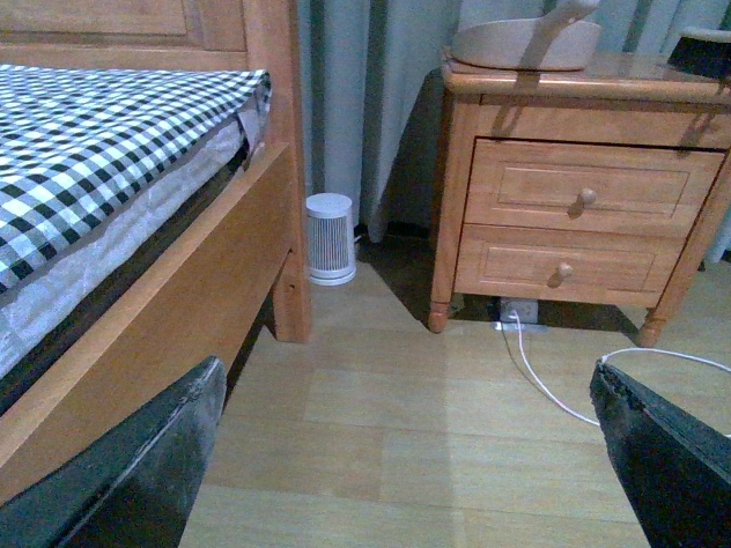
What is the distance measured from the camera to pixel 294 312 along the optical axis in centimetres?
86.3

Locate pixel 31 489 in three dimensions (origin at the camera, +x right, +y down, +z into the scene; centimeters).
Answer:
(-4.7, 3.0, 6.4)

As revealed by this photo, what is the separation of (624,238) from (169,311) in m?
0.74

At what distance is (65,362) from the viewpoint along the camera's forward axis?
274mm

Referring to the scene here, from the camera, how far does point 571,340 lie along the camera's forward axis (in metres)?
0.91

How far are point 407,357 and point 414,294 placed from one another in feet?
0.69

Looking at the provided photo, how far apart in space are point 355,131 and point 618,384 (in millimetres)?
994

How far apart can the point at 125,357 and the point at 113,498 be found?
27.0 cm

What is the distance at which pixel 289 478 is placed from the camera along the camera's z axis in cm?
66.3

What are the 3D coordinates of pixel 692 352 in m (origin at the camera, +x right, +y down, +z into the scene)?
(0.617, 0.147, 0.860)

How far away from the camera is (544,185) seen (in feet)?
2.51

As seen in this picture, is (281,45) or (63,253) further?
(281,45)

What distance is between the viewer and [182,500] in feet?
0.27

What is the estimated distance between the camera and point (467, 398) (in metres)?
0.80

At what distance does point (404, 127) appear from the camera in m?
1.06

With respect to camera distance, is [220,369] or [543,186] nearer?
[220,369]

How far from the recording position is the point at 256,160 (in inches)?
23.46

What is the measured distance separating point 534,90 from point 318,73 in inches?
18.58

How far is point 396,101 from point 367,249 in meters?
0.39

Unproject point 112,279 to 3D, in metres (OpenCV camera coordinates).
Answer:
(-0.181, 0.004, 0.330)

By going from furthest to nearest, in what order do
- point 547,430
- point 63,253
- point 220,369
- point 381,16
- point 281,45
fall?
point 381,16
point 547,430
point 281,45
point 63,253
point 220,369

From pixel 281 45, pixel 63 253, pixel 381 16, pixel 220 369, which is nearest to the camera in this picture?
pixel 220 369

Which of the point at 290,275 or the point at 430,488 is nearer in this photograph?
the point at 430,488
